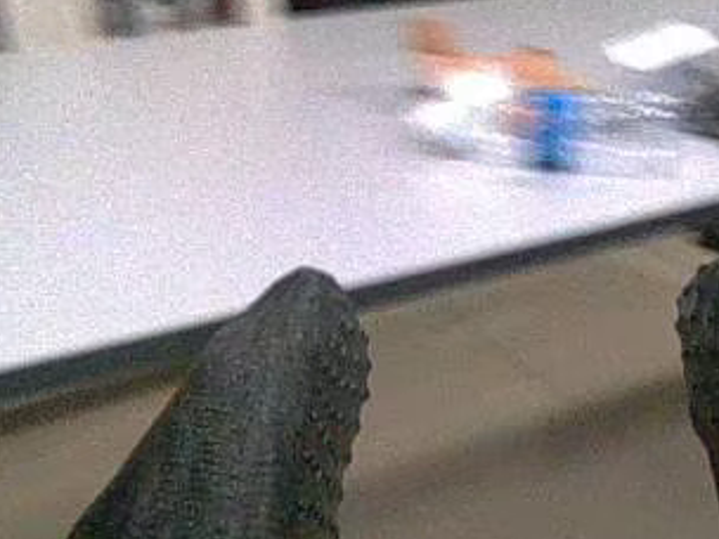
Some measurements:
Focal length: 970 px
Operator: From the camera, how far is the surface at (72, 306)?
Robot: 0.481 meters.
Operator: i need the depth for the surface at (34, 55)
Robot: 0.992 meters.
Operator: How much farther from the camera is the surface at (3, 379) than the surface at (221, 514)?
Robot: 0.367 meters.
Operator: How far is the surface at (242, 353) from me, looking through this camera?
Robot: 0.082 meters.
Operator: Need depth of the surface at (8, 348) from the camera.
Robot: 0.447 meters.
